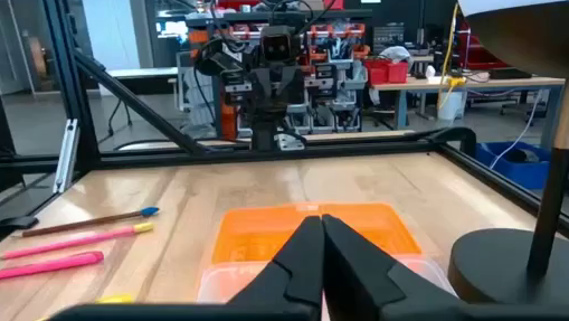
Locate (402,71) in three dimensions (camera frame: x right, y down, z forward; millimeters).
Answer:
(785, -591, 2396)

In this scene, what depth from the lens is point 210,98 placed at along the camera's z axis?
107.71 inches

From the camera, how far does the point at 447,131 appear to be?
0.76 metres

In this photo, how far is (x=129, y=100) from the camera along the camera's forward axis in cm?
70.2

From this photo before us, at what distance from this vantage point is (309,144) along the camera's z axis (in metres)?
0.79

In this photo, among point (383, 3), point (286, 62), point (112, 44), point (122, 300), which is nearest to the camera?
point (122, 300)

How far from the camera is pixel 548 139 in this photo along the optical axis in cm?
276.8

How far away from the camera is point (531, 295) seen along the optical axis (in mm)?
293

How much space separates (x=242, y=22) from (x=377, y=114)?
166.0 centimetres

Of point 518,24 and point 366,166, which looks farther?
point 366,166

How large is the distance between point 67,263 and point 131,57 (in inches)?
191.09

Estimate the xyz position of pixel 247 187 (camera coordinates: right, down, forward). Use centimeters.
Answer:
(-6.3, 4.6, 61.6)

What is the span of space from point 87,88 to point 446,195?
70.5 cm

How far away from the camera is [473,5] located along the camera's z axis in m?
0.27

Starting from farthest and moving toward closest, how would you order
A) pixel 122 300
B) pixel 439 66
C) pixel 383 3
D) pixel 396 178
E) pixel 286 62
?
pixel 383 3 → pixel 439 66 → pixel 396 178 → pixel 286 62 → pixel 122 300

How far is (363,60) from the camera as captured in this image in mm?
2315

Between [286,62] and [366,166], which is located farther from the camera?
[366,166]

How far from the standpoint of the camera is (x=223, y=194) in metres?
0.59

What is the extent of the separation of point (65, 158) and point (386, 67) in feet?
6.86

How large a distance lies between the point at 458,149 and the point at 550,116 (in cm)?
275.1

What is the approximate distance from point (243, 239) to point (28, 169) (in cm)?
55.2

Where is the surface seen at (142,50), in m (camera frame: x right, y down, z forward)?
(-1.842, -1.420, 4.692)
